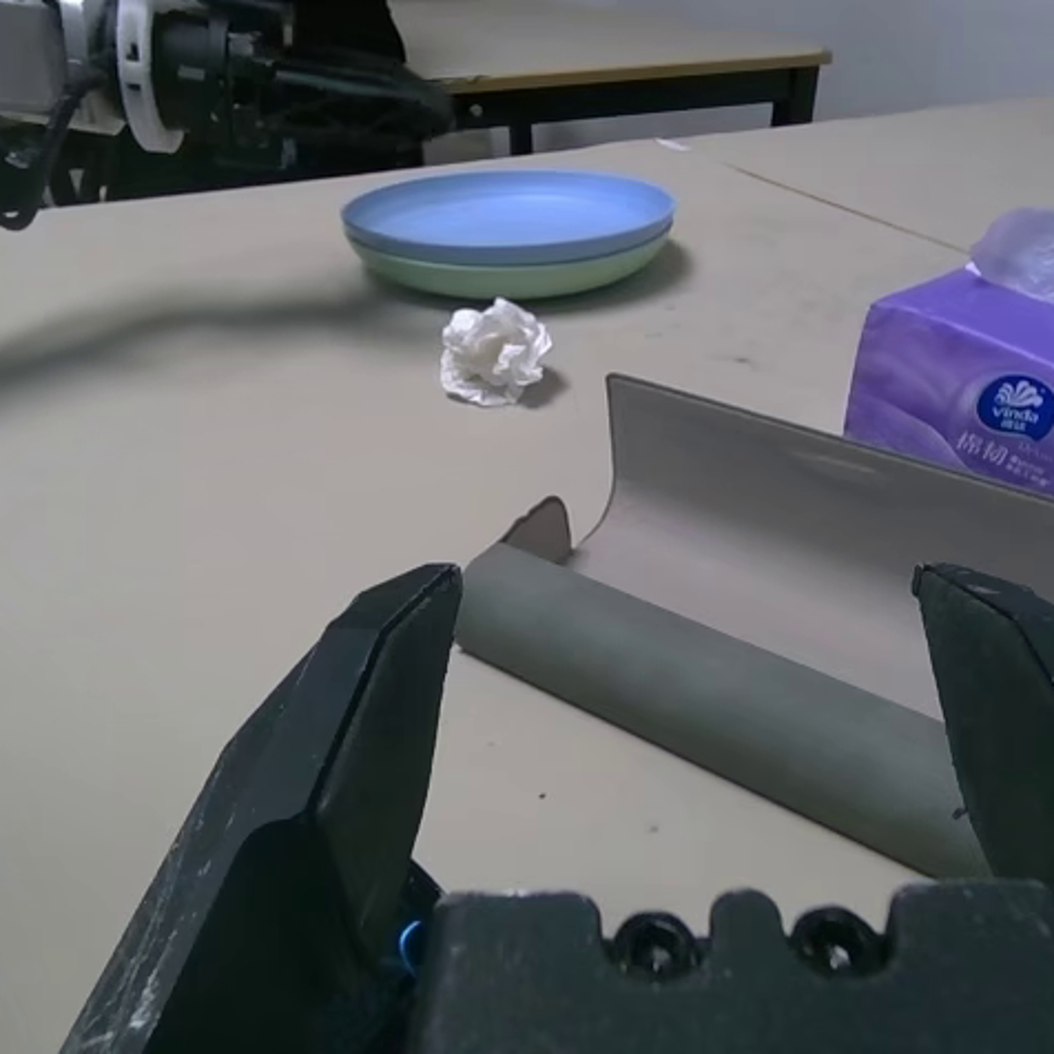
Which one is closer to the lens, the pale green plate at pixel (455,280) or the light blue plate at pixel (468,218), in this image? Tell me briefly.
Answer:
Pretty sure it's the pale green plate.
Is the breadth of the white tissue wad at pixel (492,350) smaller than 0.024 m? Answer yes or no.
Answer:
no
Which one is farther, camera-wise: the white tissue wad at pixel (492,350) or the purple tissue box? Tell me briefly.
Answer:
The white tissue wad is the farther one.
